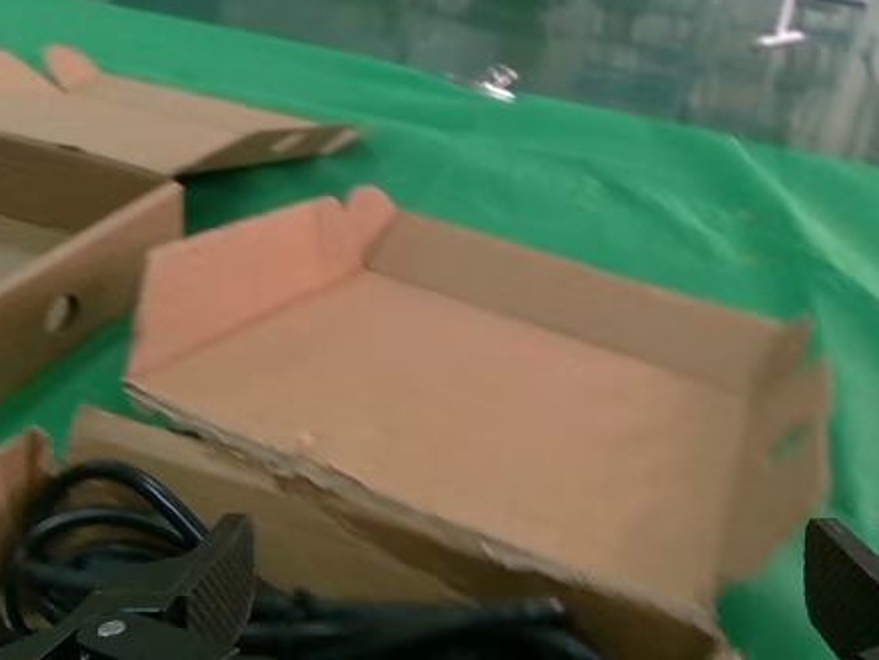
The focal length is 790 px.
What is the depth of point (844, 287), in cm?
48.0
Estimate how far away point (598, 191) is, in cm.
56.7
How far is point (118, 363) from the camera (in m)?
0.352
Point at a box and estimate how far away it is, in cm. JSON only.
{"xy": [610, 433], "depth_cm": 32.2}
